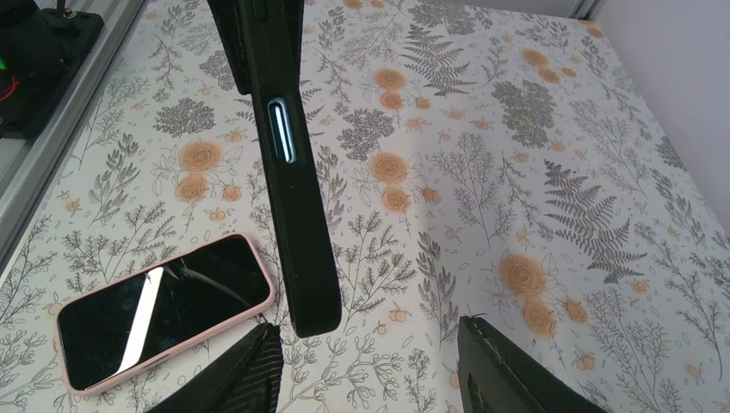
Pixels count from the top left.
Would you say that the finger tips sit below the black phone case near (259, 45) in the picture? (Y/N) Y.
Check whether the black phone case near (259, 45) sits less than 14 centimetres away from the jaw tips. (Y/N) Y.
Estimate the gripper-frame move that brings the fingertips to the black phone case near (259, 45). 3.2 centimetres left; 6.9 centimetres up; 3.7 centimetres forward.
